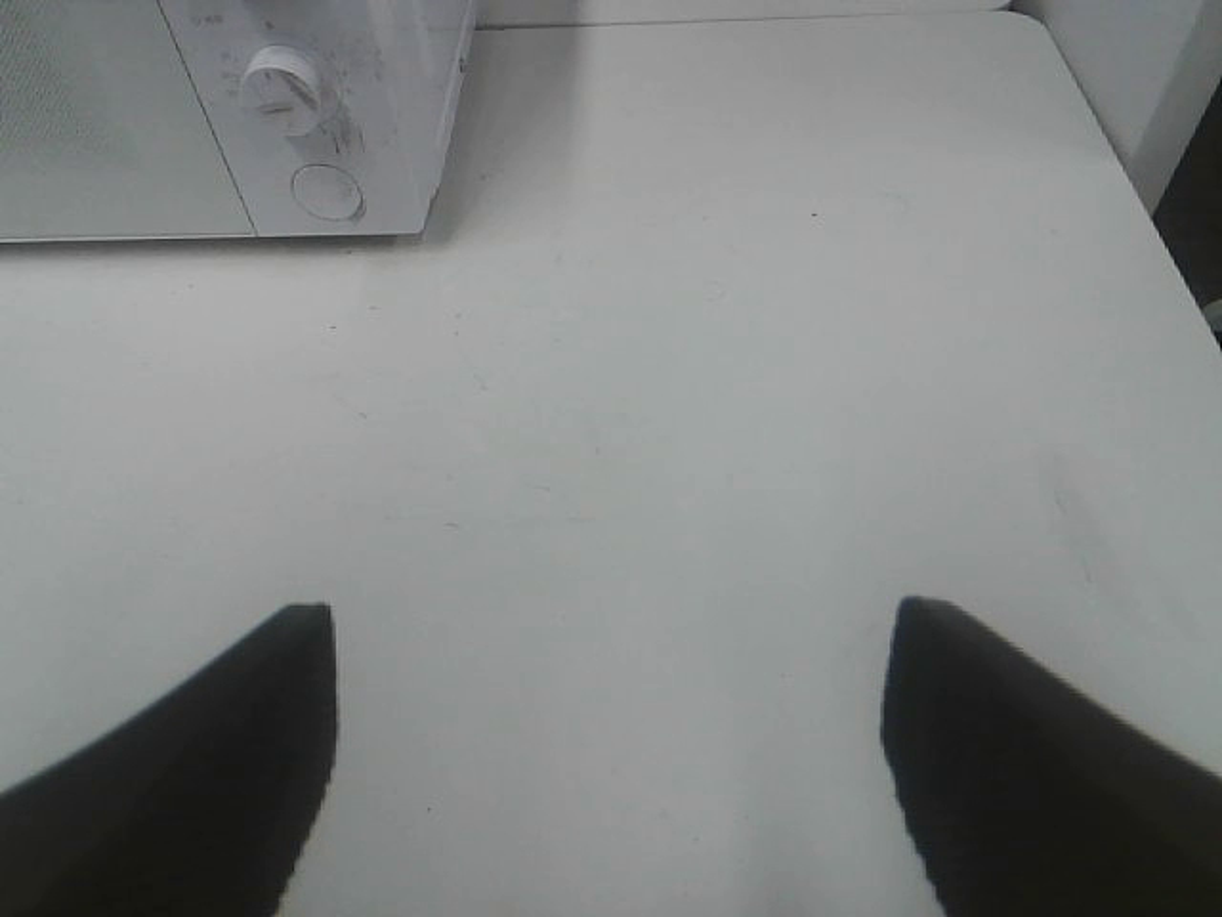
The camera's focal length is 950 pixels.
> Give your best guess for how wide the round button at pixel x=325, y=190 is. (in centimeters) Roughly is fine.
~4cm
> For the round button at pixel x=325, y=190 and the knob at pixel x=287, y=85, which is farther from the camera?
The round button
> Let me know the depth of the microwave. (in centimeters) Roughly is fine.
~47cm
